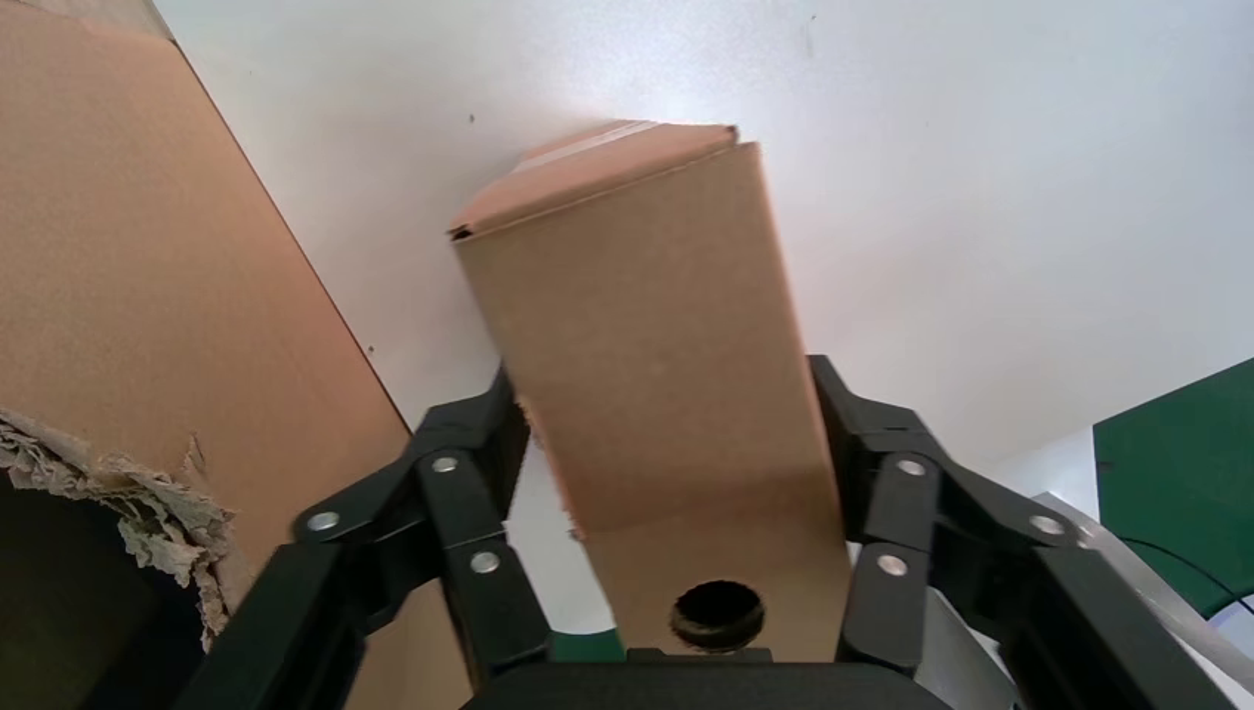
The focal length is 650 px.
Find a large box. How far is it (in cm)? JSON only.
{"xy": [615, 244], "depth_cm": 10.7}
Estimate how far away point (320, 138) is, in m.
0.32
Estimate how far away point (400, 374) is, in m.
0.38
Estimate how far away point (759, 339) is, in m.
0.12
